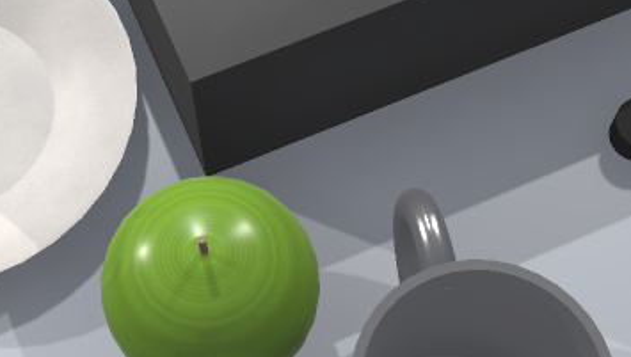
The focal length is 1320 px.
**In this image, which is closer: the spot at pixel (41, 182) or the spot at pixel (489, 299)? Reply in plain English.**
In this photo, of the spot at pixel (41, 182) and the spot at pixel (489, 299), the one closer to the camera is the spot at pixel (489, 299).

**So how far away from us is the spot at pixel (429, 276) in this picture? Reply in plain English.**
The spot at pixel (429, 276) is at a depth of 14.2 in.

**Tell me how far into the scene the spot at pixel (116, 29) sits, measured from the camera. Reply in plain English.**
The range from the camera to the spot at pixel (116, 29) is 18.8 in.

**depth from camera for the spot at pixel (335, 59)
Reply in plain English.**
The scene depth at the spot at pixel (335, 59) is 17.0 in.

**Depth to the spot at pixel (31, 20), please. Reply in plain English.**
From the lens, the spot at pixel (31, 20) is about 19.2 in away.

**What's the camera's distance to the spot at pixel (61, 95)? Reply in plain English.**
The spot at pixel (61, 95) is at a depth of 18.8 in.

